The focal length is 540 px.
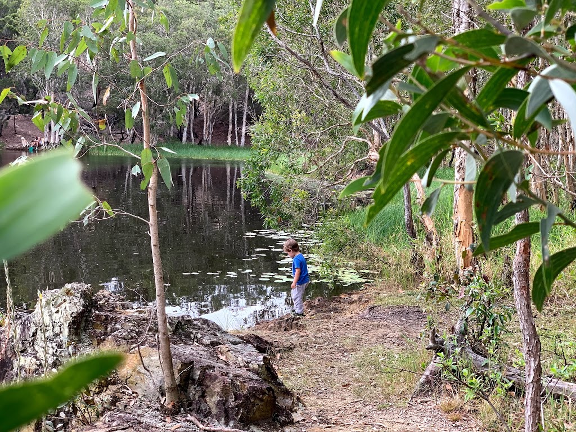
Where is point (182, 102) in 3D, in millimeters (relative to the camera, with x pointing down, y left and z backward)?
(-640, 592, -3018)

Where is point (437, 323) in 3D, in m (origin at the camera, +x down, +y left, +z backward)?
(1.05, -1.47, -5.27)

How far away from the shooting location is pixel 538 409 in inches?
93.6

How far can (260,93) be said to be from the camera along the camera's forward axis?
895 cm

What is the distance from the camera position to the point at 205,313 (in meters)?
7.74

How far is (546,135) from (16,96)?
14.1 ft

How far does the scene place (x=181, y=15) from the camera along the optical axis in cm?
3716

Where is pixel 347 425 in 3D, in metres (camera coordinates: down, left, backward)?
(1.36, -0.39, -3.50)

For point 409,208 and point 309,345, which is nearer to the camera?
point 309,345

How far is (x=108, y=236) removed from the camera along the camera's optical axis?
12.4 meters

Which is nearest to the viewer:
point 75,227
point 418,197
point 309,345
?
point 309,345

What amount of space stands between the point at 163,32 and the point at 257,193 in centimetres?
3166

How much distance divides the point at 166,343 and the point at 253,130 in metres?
6.61

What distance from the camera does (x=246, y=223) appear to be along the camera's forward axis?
14.9 meters

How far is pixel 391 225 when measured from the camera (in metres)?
9.97

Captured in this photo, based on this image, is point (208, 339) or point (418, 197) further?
point (418, 197)

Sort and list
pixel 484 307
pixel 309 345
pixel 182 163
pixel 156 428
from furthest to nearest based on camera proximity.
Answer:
pixel 182 163 → pixel 309 345 → pixel 484 307 → pixel 156 428

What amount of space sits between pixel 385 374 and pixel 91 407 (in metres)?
2.50

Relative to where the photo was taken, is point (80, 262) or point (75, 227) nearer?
point (80, 262)

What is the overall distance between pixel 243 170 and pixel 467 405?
6057mm

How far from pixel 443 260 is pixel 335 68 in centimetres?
368

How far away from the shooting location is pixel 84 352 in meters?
3.25

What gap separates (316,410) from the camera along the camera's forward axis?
381 centimetres
